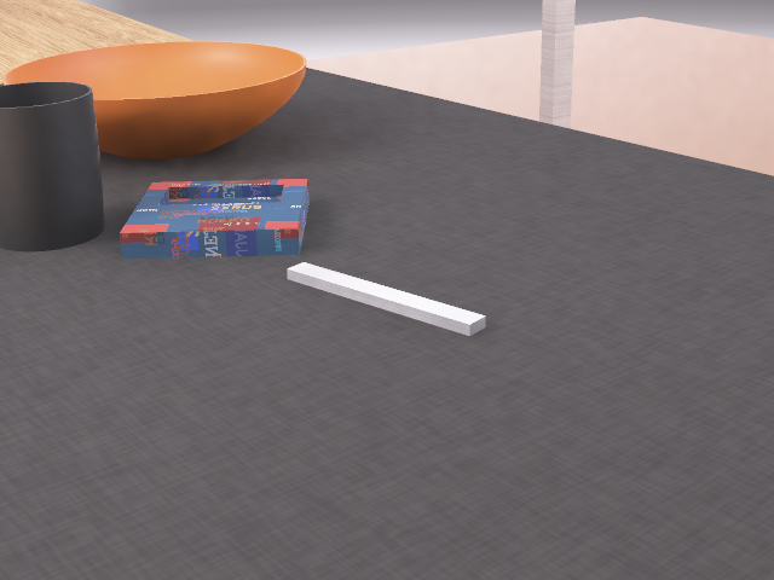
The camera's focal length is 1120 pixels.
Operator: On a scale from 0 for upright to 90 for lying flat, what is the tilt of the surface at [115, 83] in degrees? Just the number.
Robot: 48
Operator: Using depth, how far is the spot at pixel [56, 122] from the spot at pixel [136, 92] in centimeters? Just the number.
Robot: 21.1
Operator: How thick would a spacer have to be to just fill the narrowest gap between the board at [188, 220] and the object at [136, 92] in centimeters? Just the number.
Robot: 3.9
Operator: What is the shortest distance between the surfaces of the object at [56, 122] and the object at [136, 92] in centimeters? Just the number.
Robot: 4.0
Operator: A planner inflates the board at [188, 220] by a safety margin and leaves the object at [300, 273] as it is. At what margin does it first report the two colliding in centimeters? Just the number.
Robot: 1.9
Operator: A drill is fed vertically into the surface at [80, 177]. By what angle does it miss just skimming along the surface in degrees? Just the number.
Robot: 2
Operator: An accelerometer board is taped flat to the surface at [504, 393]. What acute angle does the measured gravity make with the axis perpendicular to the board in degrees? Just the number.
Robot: 0
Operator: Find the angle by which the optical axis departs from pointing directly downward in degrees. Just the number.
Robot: 68
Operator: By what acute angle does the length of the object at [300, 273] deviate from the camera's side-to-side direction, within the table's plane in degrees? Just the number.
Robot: 40
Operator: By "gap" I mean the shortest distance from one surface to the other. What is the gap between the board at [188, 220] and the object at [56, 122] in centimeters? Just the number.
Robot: 1.4
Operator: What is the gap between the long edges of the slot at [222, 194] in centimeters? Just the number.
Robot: 2.4
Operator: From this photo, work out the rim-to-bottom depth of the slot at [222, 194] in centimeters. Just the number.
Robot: 0.5
